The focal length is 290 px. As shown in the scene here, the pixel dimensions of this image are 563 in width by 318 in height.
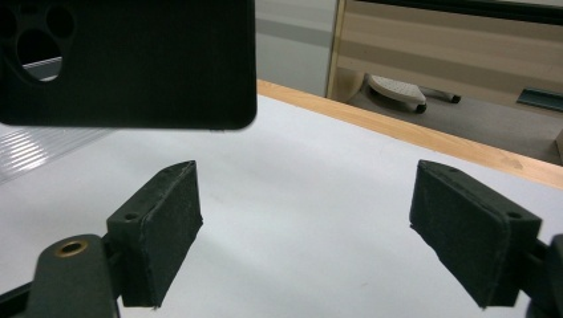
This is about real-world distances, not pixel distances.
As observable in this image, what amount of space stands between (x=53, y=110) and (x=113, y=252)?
156 mm

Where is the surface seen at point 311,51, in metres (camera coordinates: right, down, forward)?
(0.155, -0.549, 1.466)

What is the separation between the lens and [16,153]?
0.325m

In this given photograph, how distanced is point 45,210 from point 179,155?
0.432 ft

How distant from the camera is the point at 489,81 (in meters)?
1.151

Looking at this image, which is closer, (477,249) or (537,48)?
(477,249)

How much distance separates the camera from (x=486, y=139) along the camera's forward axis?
5.017ft

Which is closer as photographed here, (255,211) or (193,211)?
(193,211)

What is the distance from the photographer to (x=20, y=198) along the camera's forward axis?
271 mm

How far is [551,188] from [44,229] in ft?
1.619

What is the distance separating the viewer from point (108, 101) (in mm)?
166

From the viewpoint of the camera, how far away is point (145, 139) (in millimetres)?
357

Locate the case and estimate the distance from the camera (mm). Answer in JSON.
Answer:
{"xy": [140, 65], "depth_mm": 155}

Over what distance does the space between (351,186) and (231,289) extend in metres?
0.158

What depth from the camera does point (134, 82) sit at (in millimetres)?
159

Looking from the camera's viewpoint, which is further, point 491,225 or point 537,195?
point 537,195

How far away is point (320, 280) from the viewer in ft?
0.708

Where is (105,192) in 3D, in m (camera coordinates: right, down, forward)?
(-0.172, 0.033, 0.282)
